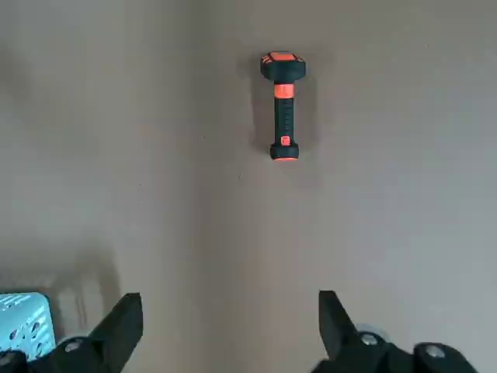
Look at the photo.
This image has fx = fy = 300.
relative position of the scanner at [283, 104] wrt fingertips in gripper coords
Measure in centimetres. 6.3 centimetres right, then 15.0 centimetres up, then 35.4 centimetres forward
